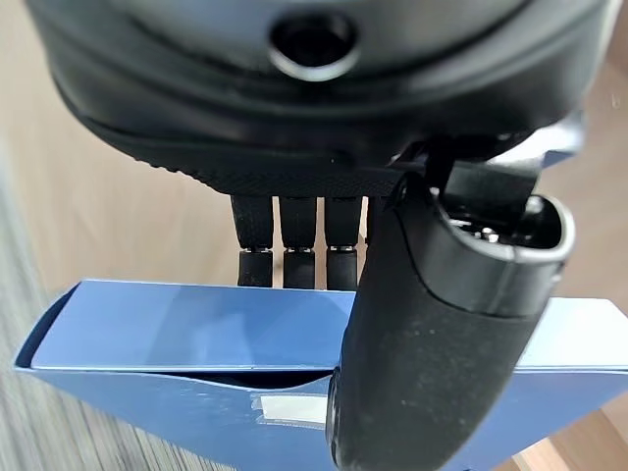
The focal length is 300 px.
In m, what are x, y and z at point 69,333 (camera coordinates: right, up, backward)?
(-0.093, -0.031, -0.108)

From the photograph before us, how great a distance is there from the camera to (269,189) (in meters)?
0.097

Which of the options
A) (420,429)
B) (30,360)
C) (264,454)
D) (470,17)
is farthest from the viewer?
(264,454)

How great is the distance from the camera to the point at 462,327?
0.194 feet

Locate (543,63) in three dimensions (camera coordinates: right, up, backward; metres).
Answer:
(0.035, 0.030, -0.048)

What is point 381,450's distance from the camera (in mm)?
79

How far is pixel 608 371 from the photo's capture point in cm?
12.1

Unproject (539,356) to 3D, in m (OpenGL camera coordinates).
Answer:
(0.084, -0.044, -0.118)

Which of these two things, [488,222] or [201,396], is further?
[201,396]

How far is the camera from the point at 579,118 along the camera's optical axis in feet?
0.210

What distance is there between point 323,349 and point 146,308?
0.242 ft

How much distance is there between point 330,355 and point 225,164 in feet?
0.232

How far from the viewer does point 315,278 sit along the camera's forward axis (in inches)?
5.54

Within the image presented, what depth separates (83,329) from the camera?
0.109m

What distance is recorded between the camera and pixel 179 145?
0.062 meters

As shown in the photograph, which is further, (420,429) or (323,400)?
(323,400)

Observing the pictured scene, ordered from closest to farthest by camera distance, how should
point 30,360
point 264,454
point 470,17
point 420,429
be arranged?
point 470,17 < point 420,429 < point 30,360 < point 264,454

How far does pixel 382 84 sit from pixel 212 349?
0.103 m

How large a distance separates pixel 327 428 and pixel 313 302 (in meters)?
0.043

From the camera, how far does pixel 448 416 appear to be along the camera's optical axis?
7.0 cm

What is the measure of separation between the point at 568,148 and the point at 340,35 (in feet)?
0.175

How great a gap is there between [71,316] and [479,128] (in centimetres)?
14.5

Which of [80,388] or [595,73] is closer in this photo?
[595,73]
